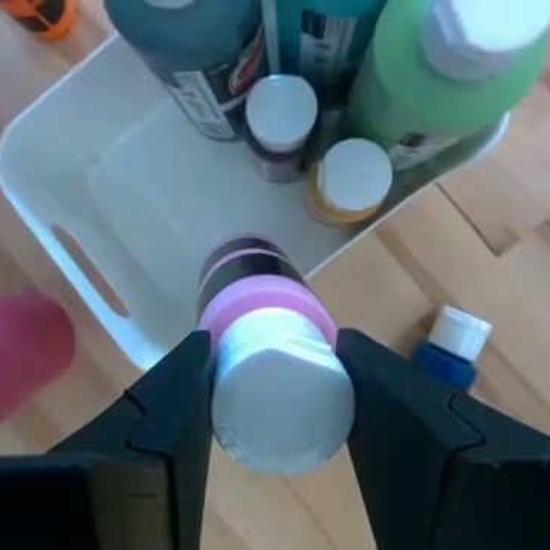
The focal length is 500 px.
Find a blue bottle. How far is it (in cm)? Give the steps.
Pixel: (454, 344)
Opposite edges: (429, 334), (476, 358)
Apparent span = √((476 - 429)² + (358 - 334)²) = 53 px
True span ≈ 2.7 cm
Distance from the camera = focal length · true span / apparent span = 500 · 2.7 / 53 = 25.5 cm
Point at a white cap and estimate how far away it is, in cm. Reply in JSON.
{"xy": [280, 401], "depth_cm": 8.7}
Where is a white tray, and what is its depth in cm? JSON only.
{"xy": [112, 190], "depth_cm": 29.6}
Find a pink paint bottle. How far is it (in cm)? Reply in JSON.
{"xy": [265, 307], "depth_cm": 10.2}
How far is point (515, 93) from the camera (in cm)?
14.2
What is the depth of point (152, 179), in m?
0.294
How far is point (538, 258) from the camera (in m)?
0.276
